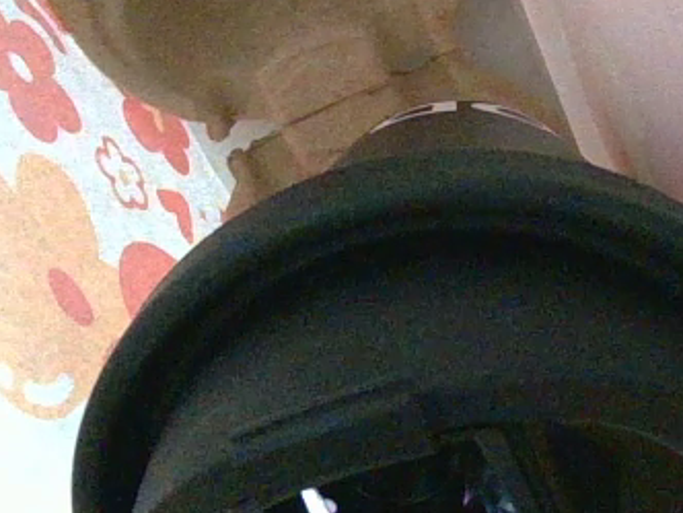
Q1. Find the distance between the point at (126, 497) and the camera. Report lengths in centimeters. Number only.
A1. 9.2

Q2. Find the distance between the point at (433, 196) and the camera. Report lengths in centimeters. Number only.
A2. 7.5

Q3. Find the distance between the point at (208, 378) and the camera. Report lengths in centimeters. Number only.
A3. 8.0

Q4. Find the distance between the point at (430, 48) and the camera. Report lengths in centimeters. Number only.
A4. 24.9

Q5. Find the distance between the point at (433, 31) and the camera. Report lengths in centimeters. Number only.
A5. 24.7

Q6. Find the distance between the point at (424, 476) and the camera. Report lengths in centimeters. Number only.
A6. 7.2

